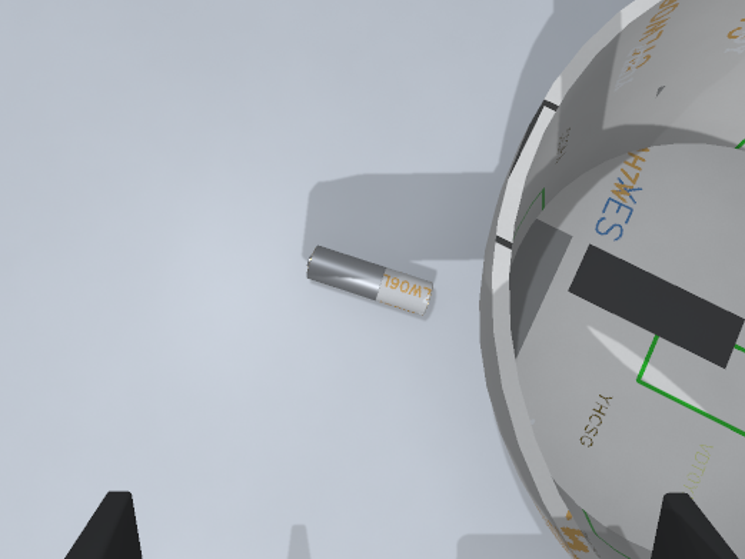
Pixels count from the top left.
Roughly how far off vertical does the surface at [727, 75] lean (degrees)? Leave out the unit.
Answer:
13
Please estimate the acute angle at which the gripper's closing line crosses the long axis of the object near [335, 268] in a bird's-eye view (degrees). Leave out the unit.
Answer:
18
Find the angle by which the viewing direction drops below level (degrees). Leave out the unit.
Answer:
80
